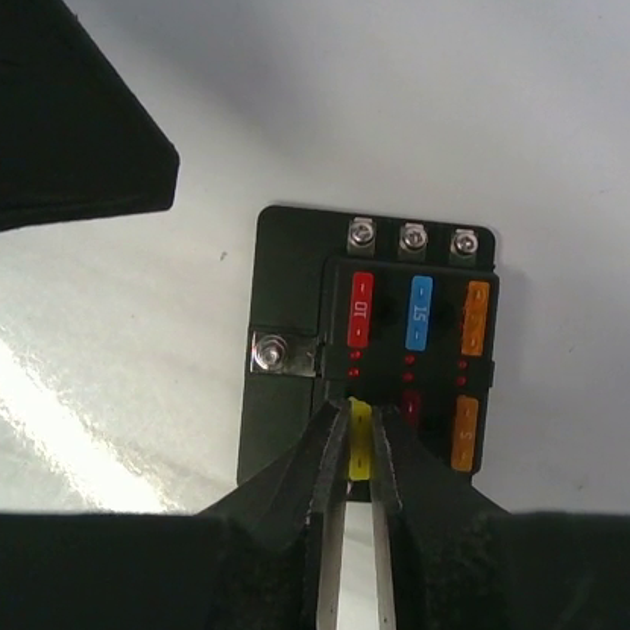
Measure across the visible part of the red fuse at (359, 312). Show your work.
Real size: about 1.9 cm
Endpoints: (357, 348), (363, 272)
Apparent size = sqrt((363 - 357)^2 + (348 - 272)^2) = 76 px
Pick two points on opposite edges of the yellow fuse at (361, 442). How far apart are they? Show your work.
Real size: about 1.9 cm
Endpoints: (361, 401), (361, 480)
Apparent size = 480 - 401 = 79 px
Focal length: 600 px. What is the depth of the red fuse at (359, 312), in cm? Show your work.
Depth = focal length * real size / apparent size = 600 * 1.9 / 76 = 15.0 cm
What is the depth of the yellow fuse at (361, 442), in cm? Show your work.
Depth = focal length * real size / apparent size = 600 * 1.9 / 79 = 14.4 cm
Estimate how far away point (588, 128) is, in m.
0.18
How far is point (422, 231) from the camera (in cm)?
17.2
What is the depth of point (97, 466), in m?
0.18
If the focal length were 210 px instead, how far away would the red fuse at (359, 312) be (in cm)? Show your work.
Depth = focal length * real size / apparent size = 210 * 1.9 / 76 = 5.2 cm
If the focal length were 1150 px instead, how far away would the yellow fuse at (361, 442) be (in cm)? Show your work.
Depth = focal length * real size / apparent size = 1150 * 1.9 / 79 = 27.7 cm
